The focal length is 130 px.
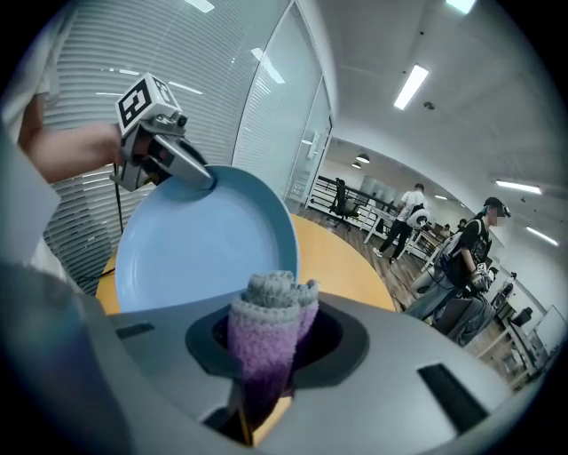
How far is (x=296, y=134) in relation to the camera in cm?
140.0

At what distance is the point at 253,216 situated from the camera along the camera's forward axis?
184mm

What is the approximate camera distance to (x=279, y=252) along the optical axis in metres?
0.167

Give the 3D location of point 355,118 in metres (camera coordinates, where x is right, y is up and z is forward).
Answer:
(1.919, 2.725, 2.710)

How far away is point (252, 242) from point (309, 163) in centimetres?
254.5

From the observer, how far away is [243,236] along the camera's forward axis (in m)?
0.181

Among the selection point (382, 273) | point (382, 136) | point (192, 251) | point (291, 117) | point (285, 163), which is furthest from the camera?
point (382, 136)

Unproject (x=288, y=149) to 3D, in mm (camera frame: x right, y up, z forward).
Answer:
(79, 826, 1399)

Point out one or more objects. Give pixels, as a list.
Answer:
- folded purple-and-grey fuzzy cloth [265,324]

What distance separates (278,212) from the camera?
0.170 m

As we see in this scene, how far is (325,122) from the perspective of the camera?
7.189 feet

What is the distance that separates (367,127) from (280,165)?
319.0 centimetres

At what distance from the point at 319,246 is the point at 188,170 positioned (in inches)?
23.08

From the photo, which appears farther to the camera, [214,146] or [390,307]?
[214,146]

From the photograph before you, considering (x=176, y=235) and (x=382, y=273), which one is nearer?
(x=176, y=235)

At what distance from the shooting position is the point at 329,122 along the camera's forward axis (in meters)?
2.550

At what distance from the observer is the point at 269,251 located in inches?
6.79

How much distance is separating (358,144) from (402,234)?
97.06 inches
